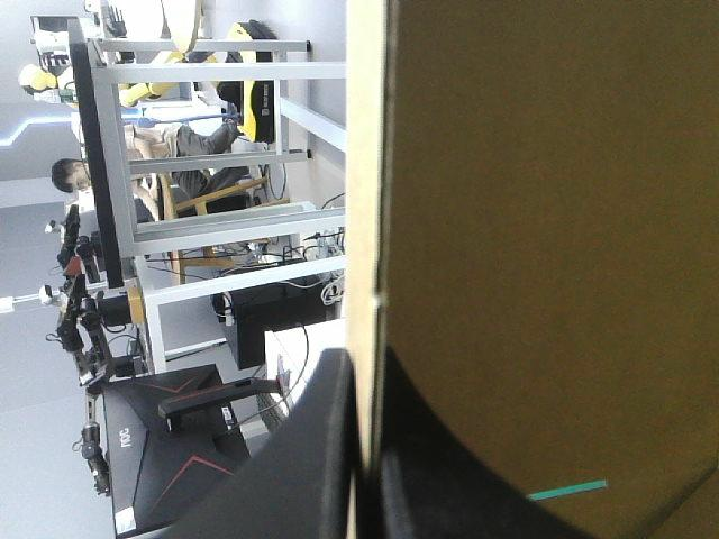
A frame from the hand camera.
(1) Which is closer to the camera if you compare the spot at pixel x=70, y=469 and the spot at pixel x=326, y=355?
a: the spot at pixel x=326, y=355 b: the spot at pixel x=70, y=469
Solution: a
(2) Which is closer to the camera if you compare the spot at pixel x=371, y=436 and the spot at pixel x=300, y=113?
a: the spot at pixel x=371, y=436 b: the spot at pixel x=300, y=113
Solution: a
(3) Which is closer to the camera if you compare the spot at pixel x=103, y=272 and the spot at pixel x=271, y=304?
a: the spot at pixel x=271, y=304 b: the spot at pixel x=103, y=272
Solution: b
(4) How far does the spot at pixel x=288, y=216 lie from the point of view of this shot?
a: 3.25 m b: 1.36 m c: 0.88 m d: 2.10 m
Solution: d
